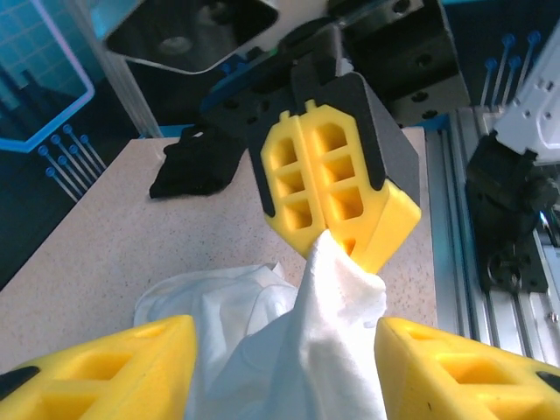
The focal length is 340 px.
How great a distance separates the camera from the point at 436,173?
0.57 meters

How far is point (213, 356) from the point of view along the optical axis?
361 mm

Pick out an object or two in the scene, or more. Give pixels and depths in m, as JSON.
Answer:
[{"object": "black garment", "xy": [189, 167], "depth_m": 0.641}]

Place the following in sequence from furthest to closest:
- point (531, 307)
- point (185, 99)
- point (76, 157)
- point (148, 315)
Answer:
point (185, 99), point (76, 157), point (148, 315), point (531, 307)

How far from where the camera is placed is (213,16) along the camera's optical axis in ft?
0.34

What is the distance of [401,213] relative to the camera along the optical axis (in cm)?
11.4

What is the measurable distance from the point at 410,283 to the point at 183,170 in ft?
1.45

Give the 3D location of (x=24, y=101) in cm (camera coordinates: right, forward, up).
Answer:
(-47.1, 62.0, 19.8)

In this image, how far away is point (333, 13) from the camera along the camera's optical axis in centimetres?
13.0

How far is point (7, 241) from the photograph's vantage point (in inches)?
23.62

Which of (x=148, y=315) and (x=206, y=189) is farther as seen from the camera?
(x=206, y=189)

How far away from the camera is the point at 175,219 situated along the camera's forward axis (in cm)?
62.5

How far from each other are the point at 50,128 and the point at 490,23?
825 mm

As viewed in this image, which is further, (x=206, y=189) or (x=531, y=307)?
(x=206, y=189)

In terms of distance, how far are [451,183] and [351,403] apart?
20.44 inches

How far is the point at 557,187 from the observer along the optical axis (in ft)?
1.18

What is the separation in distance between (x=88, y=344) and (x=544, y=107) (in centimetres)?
40.9

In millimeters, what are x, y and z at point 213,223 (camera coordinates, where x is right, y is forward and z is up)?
(-117, 598, -25)
